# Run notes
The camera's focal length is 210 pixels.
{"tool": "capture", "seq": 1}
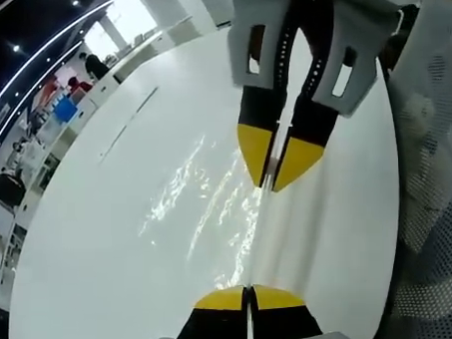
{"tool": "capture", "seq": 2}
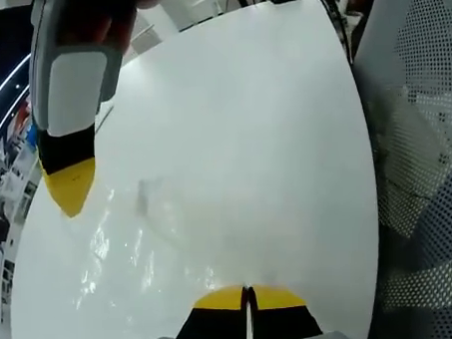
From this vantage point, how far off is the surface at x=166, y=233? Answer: 0.198 m
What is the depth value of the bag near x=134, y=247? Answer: 0.208 m
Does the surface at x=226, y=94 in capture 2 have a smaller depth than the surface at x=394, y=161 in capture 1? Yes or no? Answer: No
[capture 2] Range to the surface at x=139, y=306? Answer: 0.165 m
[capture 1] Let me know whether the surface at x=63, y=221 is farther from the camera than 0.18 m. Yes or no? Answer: Yes
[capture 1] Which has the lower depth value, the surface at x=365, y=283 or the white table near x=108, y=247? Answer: The surface at x=365, y=283
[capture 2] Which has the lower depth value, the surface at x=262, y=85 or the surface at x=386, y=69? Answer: The surface at x=386, y=69
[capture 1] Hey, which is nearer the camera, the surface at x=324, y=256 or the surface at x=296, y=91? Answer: The surface at x=324, y=256
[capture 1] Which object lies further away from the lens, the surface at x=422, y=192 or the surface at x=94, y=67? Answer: The surface at x=94, y=67
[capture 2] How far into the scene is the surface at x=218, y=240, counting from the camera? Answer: 0.169 m
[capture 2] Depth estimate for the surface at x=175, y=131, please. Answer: 0.290 m
